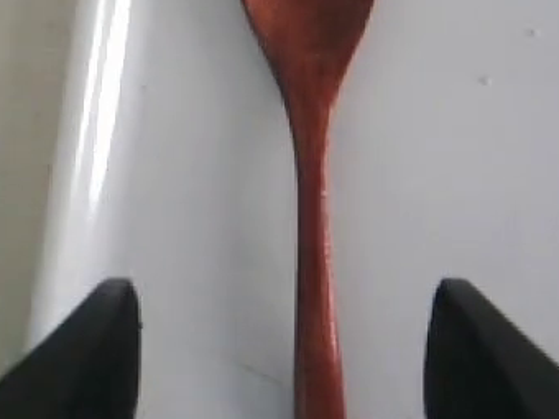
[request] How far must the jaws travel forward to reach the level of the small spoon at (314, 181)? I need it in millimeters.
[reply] ~116 mm
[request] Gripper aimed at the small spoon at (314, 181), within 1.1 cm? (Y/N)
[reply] N
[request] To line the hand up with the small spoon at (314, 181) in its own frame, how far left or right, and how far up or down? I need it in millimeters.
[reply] right by 9 mm, then down by 26 mm
